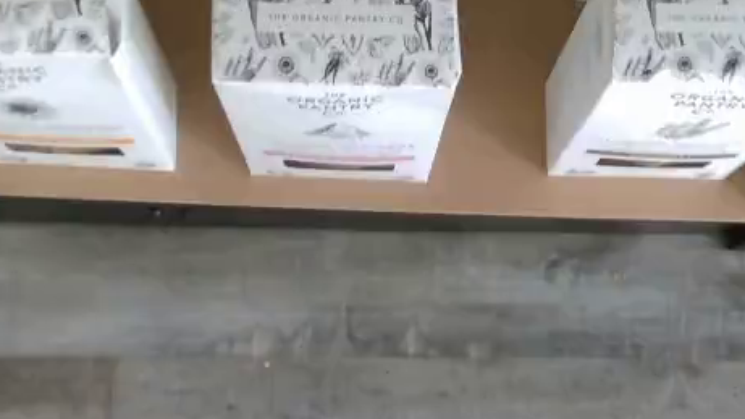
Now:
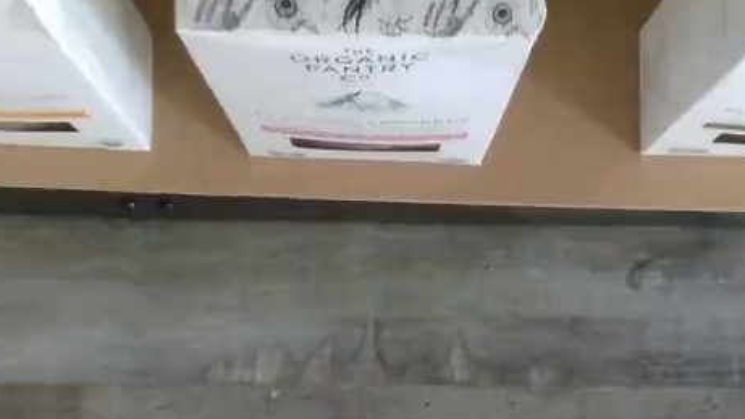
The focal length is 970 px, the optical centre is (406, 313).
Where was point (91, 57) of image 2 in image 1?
[143, 99]
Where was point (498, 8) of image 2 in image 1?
[428, 68]
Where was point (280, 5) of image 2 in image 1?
[282, 65]
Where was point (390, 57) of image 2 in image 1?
[356, 99]
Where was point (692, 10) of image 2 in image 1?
[572, 69]
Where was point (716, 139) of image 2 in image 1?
[598, 163]
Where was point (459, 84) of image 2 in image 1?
[405, 119]
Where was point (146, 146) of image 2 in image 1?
[171, 167]
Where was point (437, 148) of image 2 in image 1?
[392, 167]
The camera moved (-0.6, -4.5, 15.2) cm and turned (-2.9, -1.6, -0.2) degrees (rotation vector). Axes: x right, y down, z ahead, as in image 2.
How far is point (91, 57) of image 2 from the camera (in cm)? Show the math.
In image 1: (143, 99)
Lens distortion: small
With the camera's turn undone = (143, 99) rotated by (2.9, 1.6, 0.2) degrees = (170, 48)
Parallax in x = 170 - 91 = 79 px
Pixels from centre = 170 - 406 = -236 px
Depth = (focal length · move right - pixels from centre · move ahead) / parallax = (970 · (-0.6) - (-236) · 15.2) / 79 = (-582 - (-3587.2)) / 79 = 3005.2 / 79 = 38.0 cm
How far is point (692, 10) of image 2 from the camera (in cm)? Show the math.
In image 1: (572, 69)
Lens distortion: small
With the camera's turn undone = (572, 69) rotated by (2.9, 1.6, 0.2) degrees = (604, 15)
Parallax in x = 604 - 692 = -88 px
Pixels from centre = 604 - 406 = 198 px
Depth = (focal length · move right - pixels from centre · move ahead) / parallax = (970 · (-0.6) - 198 · 15.2) / (-88) = (-582 - 3009.6) / (-88) = -3591.6 / (-88) = 40.8 cm
